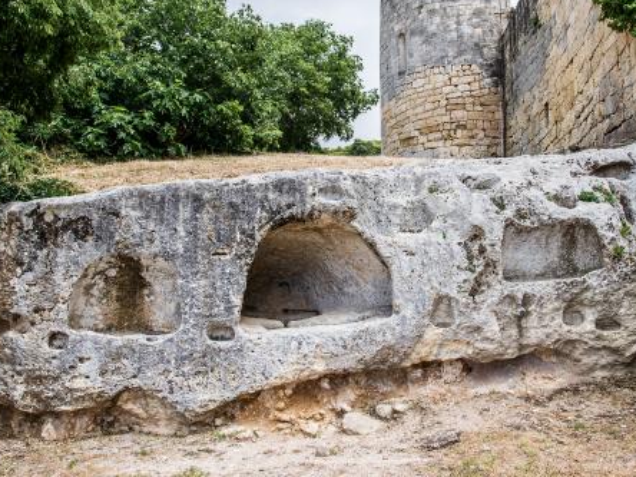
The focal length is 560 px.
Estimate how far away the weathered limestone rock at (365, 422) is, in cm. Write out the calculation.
Edges: (340, 422), (386, 424)
Physical size ≈ 36.6 cm
Apparent size = √((386 - 340)² + (424 - 422)²) = 46 px
Depth = focal length · physical size / apparent size = 560 · 36.6 / 46 = 445.6 cm
